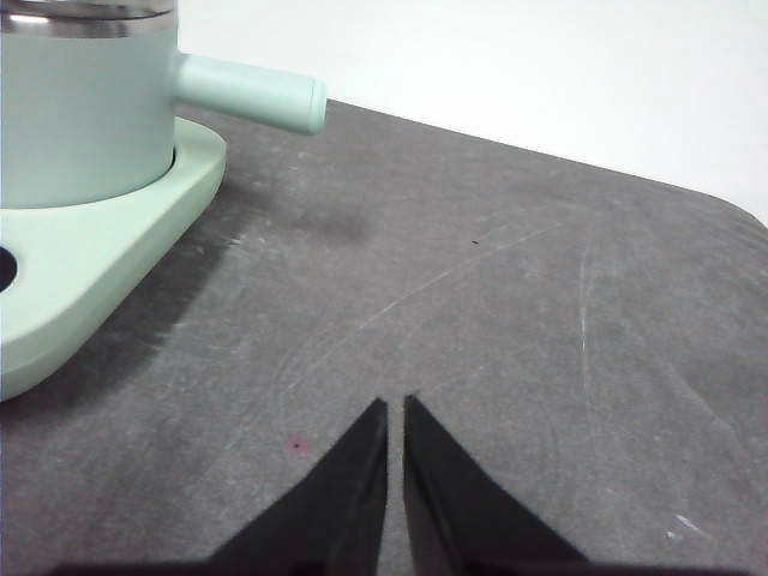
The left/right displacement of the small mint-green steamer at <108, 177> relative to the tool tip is fourteen centimetres left.
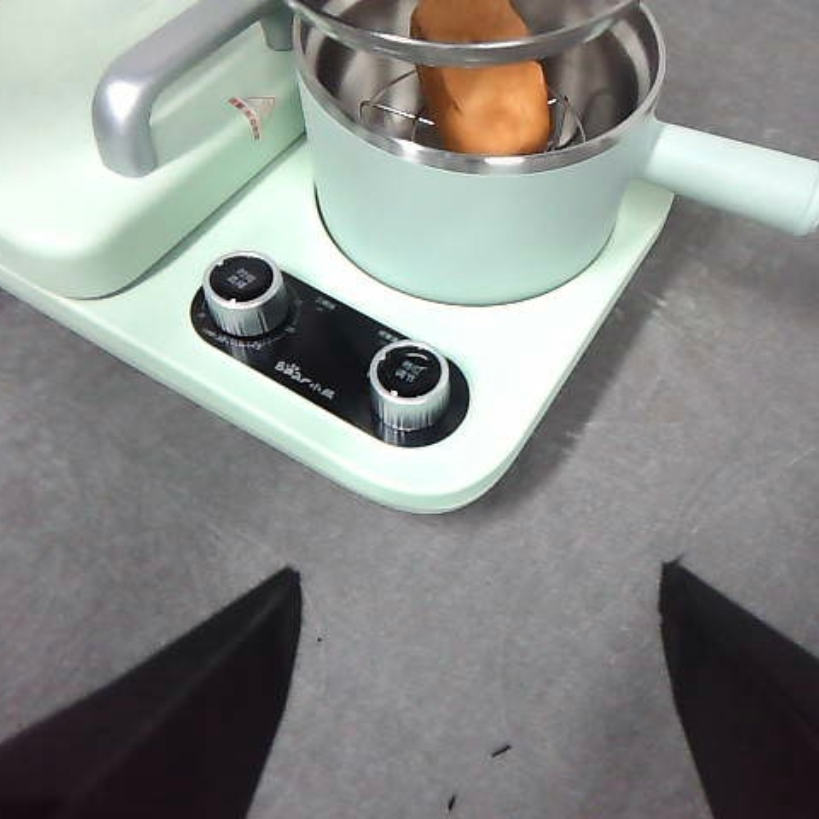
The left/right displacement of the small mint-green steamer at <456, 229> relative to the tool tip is one centimetre left.
